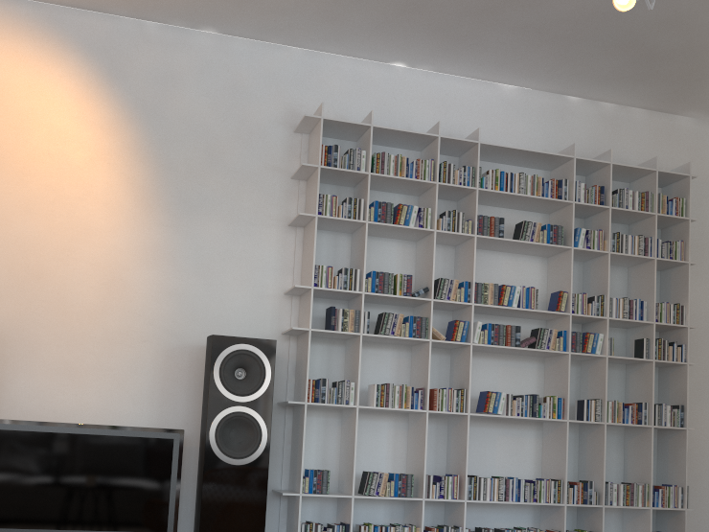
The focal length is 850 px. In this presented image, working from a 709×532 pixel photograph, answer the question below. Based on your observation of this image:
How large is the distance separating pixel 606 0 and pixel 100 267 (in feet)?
7.96

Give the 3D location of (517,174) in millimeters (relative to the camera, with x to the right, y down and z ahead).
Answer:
(789, -434, 4210)

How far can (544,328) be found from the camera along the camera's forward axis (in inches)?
171

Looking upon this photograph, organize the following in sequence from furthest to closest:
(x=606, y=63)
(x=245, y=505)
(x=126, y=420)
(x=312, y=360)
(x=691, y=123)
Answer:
1. (x=691, y=123)
2. (x=606, y=63)
3. (x=312, y=360)
4. (x=126, y=420)
5. (x=245, y=505)

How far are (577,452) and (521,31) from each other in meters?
2.05

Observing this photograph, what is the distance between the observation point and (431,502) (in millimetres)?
3993

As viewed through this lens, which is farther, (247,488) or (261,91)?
(261,91)

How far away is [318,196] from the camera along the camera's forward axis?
387 centimetres

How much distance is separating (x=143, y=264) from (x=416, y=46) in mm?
1643

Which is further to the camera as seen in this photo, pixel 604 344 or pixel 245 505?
pixel 604 344

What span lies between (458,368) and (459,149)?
1075 mm

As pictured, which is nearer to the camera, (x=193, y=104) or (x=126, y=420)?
(x=126, y=420)

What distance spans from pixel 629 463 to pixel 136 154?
2.86 m

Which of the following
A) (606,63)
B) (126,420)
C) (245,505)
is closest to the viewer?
(245,505)

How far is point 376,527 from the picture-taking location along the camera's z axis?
368 cm

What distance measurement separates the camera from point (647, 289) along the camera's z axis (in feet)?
14.3

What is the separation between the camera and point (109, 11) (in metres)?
3.94

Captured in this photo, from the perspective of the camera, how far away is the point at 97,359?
3660 mm

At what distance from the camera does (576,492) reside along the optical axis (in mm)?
3990

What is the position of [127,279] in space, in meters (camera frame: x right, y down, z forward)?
(-1.01, 0.06, 3.77)

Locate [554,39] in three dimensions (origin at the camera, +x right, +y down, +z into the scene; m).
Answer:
(0.91, -1.02, 4.04)

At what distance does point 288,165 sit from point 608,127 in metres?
1.78

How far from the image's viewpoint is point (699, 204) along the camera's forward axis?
15.6ft
